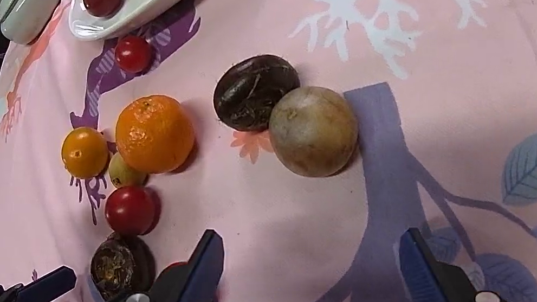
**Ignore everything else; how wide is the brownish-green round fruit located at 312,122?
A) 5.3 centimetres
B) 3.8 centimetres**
B

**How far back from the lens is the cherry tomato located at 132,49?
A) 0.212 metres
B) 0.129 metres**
A

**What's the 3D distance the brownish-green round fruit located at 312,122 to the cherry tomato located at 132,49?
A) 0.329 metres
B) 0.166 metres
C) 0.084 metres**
B

